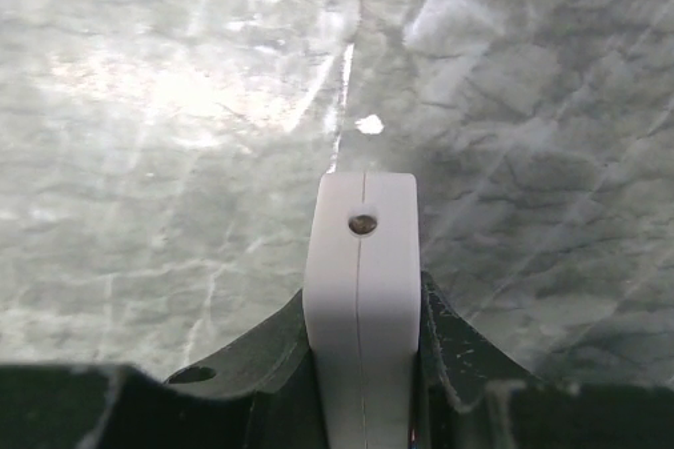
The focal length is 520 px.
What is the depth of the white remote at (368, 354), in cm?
9.5
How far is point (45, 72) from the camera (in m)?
0.140
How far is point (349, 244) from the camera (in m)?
0.095
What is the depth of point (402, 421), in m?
0.109
